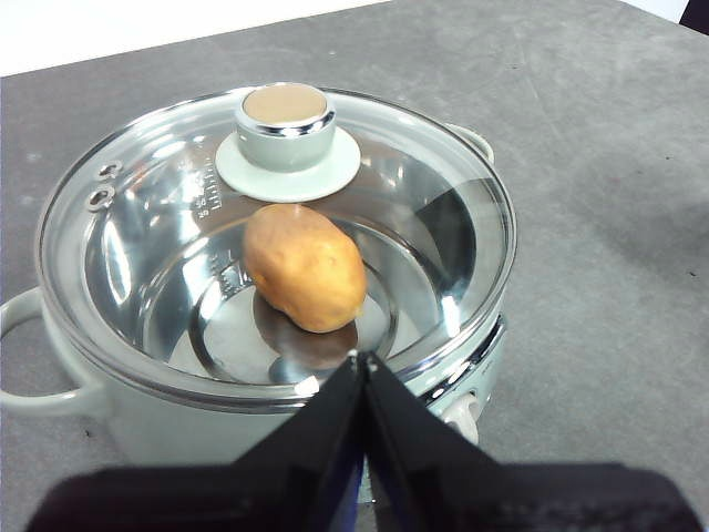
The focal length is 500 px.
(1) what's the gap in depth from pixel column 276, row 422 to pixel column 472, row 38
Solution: roughly 55.7 centimeters
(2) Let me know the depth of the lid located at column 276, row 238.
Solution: roughly 29.4 centimeters
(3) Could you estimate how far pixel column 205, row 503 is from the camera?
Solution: roughly 5.3 centimeters
